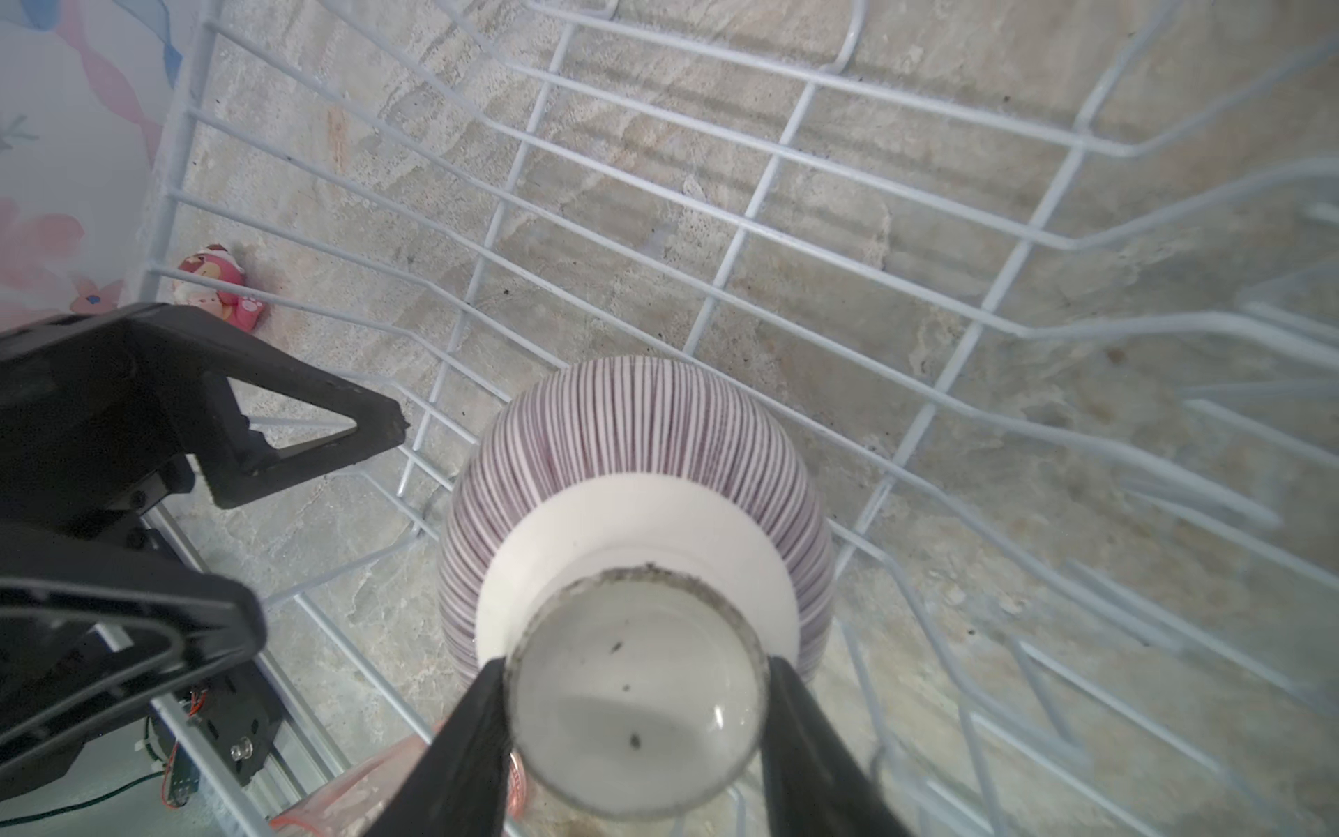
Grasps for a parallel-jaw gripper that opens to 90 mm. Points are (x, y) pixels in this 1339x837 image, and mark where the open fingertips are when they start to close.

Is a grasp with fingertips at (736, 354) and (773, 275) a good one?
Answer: Yes

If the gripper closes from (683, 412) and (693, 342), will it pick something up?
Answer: No

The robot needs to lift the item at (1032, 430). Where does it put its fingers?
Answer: [[712, 333], [739, 270]]

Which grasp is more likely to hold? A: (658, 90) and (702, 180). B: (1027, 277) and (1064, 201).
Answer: A

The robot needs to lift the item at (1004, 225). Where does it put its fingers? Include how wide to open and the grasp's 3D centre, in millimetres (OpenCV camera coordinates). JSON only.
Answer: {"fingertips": [[736, 193], [764, 123]], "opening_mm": 26, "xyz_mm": [47, -98, 189]}

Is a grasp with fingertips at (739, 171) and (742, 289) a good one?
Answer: No

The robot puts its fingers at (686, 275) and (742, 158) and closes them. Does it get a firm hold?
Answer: No

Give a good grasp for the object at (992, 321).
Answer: [[723, 262], [752, 195]]

